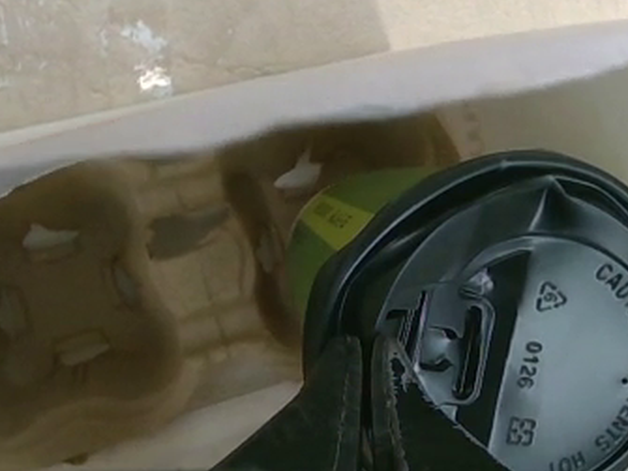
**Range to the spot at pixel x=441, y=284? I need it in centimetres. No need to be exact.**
16 centimetres or so.

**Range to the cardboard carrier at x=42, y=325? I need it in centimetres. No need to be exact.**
31 centimetres or so.

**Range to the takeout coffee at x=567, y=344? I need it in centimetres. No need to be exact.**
16 centimetres or so.

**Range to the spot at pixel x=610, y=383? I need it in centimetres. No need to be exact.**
16 centimetres or so.

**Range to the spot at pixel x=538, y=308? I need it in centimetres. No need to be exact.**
16 centimetres or so.

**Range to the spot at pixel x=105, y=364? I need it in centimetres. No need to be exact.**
32 centimetres or so.

